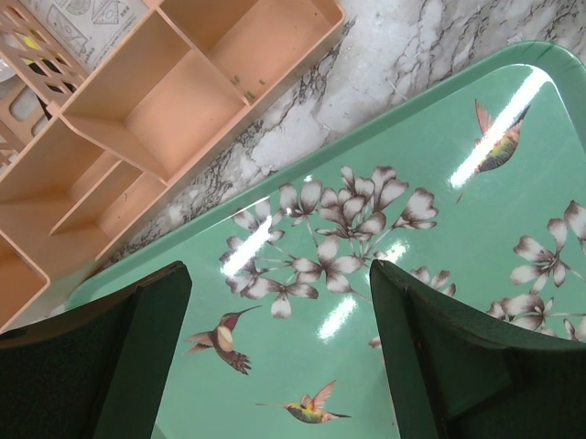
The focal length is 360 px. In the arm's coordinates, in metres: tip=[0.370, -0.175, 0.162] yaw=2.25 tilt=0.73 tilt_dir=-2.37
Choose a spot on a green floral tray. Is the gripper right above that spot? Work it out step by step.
Green floral tray: pixel (459, 187)
Spot straight below the gripper: (299, 221)
Error right in the image: about 0.122 m
Error up in the image: about 0.027 m
Image right, in the arm's axes = (cos(yaw), sin(yaw)) = (cos(2.25), sin(2.25)) = (-0.628, 0.778)
Image up, in the arm's axes = (-sin(yaw), cos(yaw)) = (-0.778, -0.628)
Move = error right * image right + error up * image up = 0.122 * (-0.628, 0.778) + 0.027 * (-0.778, -0.628) = (-0.098, 0.078) m
Target = tip + move = (0.370, -0.175) + (-0.098, 0.078) = (0.272, -0.097) m
Length of the move = sqrt((-0.098)^2 + 0.078^2) = 0.125 m
Lined up (within 0.02 m)? 0.125 >= 0.02, so no
